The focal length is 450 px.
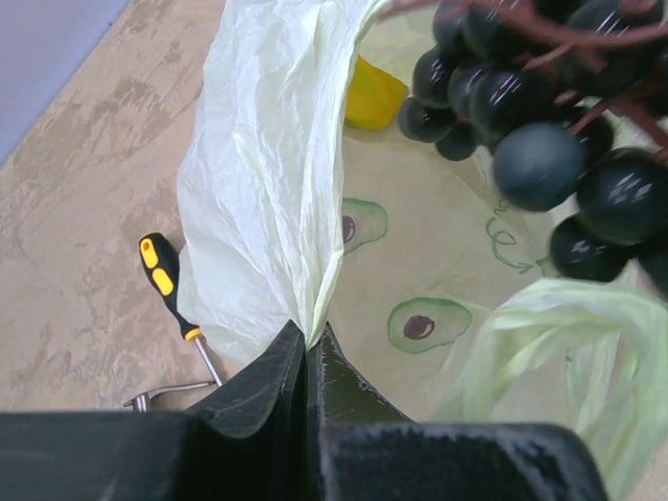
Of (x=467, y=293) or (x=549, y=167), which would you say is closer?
(x=549, y=167)

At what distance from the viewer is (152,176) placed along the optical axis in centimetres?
43.2

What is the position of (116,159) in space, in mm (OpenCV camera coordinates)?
(-223, -94, 458)

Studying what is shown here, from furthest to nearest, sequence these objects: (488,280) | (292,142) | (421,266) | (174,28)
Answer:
1. (174,28)
2. (421,266)
3. (488,280)
4. (292,142)

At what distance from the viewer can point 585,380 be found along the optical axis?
0.823 ft

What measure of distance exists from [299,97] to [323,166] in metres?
0.029

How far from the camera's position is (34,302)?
452 millimetres

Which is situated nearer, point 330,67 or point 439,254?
point 330,67

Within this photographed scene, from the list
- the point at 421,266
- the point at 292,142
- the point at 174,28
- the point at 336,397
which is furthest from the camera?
the point at 174,28

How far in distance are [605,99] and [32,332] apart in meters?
0.515

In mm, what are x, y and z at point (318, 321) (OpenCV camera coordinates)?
(-4, 19, 120)

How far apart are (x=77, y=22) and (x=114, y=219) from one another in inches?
10.46

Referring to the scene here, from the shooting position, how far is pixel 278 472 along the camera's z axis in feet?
0.225

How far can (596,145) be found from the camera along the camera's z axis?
0.090 m

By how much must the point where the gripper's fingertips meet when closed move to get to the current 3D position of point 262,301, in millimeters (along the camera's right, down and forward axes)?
(-16, -9, 3)

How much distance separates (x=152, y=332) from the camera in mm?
388

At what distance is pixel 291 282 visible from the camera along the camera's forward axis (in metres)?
0.130

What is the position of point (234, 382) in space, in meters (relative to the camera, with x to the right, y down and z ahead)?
(-0.020, 0.027, 0.090)

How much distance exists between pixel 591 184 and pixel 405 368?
0.230m

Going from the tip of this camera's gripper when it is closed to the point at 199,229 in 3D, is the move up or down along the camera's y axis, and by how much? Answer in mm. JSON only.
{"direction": "up", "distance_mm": 34}

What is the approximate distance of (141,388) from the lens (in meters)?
0.378

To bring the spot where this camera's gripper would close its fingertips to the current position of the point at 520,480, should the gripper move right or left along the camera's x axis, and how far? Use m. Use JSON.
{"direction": "right", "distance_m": 0.021}

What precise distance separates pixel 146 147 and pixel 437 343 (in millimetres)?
339

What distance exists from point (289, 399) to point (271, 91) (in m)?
0.103

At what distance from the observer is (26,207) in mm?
495

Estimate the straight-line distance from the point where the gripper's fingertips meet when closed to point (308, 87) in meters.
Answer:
0.080

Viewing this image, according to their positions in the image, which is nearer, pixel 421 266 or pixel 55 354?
pixel 421 266
